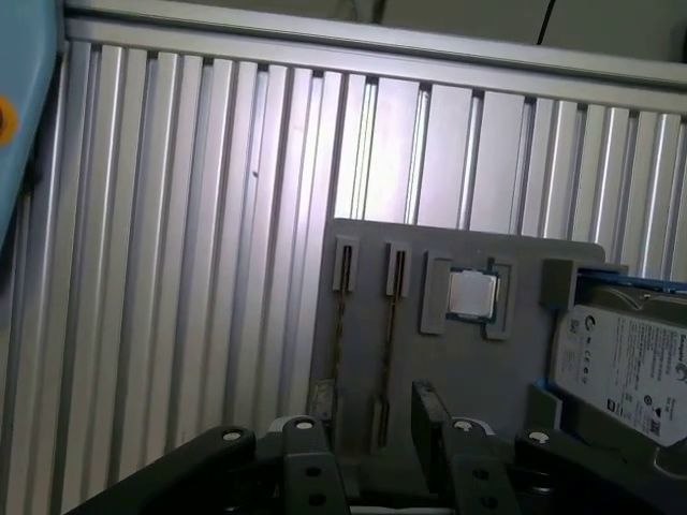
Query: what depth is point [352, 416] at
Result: 31 cm.
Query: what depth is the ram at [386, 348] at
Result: 30 cm.
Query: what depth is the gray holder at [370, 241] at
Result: 30 cm.
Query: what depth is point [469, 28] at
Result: 31 cm.
